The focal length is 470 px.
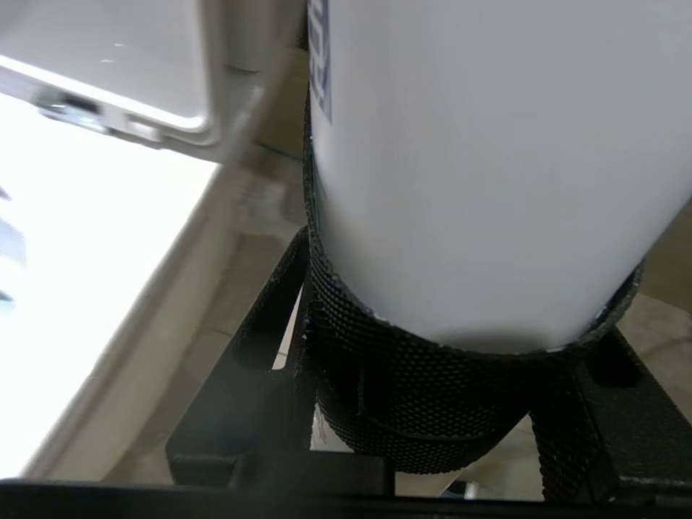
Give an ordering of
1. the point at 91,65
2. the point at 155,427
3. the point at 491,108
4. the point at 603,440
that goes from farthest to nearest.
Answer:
the point at 155,427 → the point at 91,65 → the point at 603,440 → the point at 491,108

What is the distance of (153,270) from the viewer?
351 mm

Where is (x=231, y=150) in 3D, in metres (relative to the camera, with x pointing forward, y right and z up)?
(0.401, -0.097, 0.094)

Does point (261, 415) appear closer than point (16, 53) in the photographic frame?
Yes

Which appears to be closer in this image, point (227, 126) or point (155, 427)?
point (227, 126)

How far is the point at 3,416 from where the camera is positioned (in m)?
0.302

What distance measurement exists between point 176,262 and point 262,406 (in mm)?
325

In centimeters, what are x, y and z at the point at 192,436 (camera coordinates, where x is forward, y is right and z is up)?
(6.7, -2.2, -2.5)

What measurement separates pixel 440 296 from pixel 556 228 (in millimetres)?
18

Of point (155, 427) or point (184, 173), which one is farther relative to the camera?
point (155, 427)

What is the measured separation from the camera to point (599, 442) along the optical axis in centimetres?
6.5

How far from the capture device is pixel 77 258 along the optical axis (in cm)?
34.6

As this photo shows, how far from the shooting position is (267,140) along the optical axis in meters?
0.929

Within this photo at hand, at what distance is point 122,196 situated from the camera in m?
0.369

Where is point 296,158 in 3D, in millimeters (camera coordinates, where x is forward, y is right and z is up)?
(945, -98, 207)

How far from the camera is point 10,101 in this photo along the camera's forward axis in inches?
15.04

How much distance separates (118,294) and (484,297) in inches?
13.16

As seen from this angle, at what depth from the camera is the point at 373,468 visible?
0.200 ft

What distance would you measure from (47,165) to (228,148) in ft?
0.444

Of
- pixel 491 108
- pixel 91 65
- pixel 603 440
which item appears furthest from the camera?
pixel 91 65

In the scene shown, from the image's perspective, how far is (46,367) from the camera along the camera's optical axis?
316mm

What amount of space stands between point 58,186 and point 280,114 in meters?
0.546

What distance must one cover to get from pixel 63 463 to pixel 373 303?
0.363m
